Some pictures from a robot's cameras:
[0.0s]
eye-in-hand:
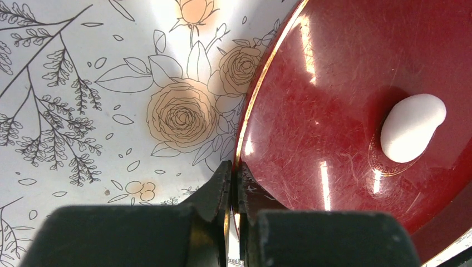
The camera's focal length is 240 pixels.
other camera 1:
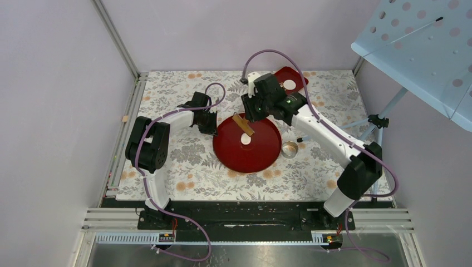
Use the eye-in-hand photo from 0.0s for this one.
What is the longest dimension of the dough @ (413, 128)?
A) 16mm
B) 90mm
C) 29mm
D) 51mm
D)
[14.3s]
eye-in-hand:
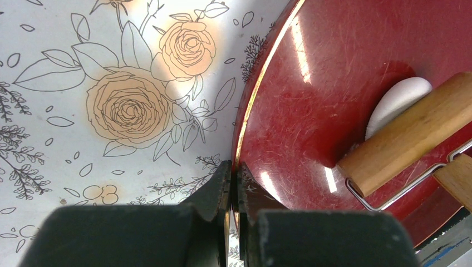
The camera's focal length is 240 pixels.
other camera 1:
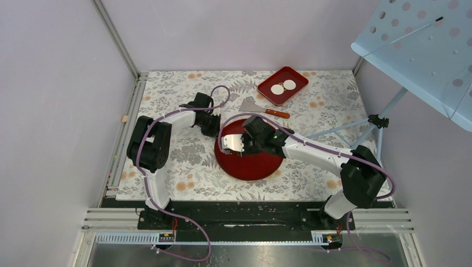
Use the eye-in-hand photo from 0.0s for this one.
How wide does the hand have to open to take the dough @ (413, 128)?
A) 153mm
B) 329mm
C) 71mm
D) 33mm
D)
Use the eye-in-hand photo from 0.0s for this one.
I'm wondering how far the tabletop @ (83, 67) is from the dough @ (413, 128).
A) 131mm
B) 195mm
B)
